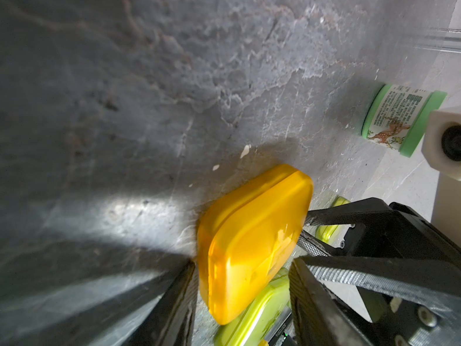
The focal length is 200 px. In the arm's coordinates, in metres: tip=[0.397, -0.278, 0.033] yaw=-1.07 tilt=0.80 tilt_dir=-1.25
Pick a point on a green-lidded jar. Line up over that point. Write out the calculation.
Green-lidded jar: pixel (394, 125)
Going straight down, the gripper lands at: (243, 273)
Gap right in the image ≈ 0.201 m
Gap up in the image ≈ 0.012 m
Image right, in the arm's axes = (cos(yaw), sin(yaw)) = (cos(-1.07), sin(-1.07)) = (0.480, -0.877)
Image up, in the arm's axes = (-sin(yaw), cos(yaw)) = (0.877, 0.480)
Move = gap right × image right + gap up × image up = 0.201 × (0.480, -0.877) + 0.012 × (0.877, 0.480) = (0.107, -0.171) m
Goal = tip + move = (0.397, -0.278) + (0.107, -0.171) = (0.504, -0.449) m
Distance to move = √(0.107² + (-0.171)²) = 0.202 m
Lined up to begin with (within 0.02 m)? 0.202 ≥ 0.02, so no
